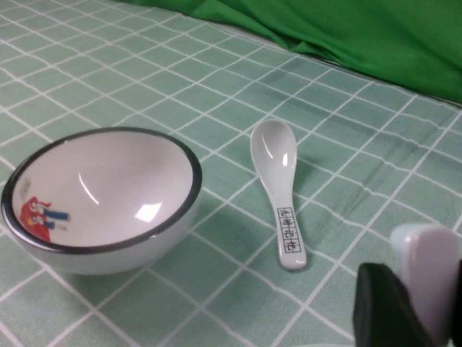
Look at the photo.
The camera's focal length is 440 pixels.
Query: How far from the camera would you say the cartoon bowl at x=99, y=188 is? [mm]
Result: 297 mm
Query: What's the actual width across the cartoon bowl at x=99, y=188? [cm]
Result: 10.9 cm
